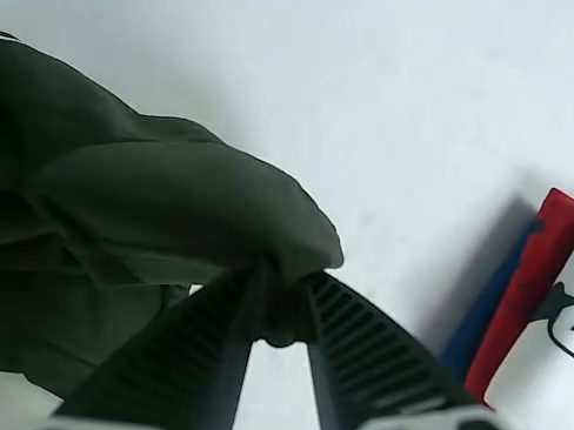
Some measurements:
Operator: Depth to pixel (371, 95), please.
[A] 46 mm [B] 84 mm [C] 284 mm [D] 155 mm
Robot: C
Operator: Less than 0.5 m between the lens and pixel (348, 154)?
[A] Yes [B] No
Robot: A
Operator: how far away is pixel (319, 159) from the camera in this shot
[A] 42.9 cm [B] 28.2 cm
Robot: B
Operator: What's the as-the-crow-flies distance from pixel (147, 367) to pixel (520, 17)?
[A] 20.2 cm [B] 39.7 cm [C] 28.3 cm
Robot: C
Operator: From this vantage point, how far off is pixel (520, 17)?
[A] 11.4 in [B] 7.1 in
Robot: A
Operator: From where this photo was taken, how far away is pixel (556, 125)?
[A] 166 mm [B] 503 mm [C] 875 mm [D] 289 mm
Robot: D
